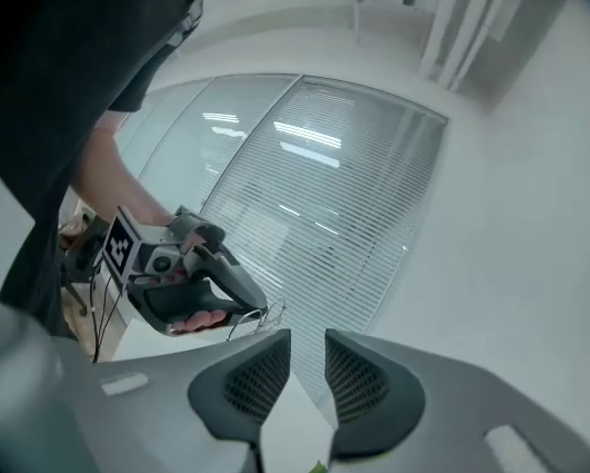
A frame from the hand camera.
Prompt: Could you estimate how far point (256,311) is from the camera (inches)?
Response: It's about 6.7 in away.

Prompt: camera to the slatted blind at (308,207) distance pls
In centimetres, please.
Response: Depth: 80.0 cm.

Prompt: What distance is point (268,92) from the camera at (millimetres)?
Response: Looks like 1107 mm.

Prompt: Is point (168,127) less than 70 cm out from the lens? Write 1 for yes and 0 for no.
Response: 0

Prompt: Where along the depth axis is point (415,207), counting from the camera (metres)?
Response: 0.658 m.

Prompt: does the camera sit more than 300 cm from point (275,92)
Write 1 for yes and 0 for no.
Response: 0

